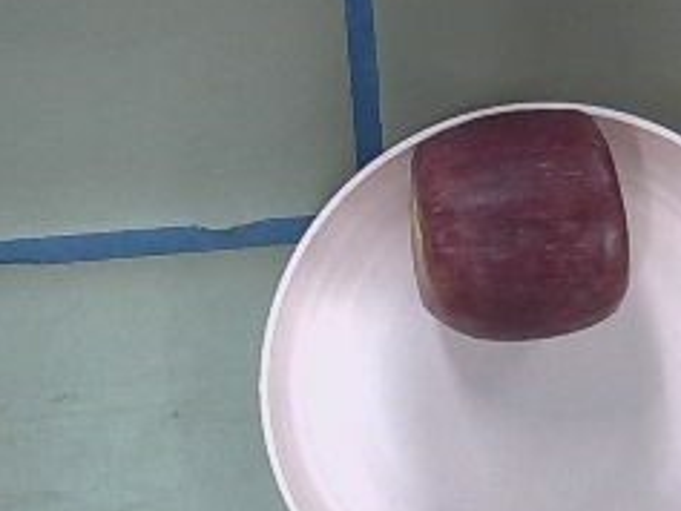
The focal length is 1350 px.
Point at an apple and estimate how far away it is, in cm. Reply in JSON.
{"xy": [518, 199], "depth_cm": 40.8}
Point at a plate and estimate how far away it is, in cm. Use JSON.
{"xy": [538, 500], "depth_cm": 49.9}
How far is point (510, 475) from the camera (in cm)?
49.8
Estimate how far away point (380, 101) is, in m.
0.48
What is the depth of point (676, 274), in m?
0.49
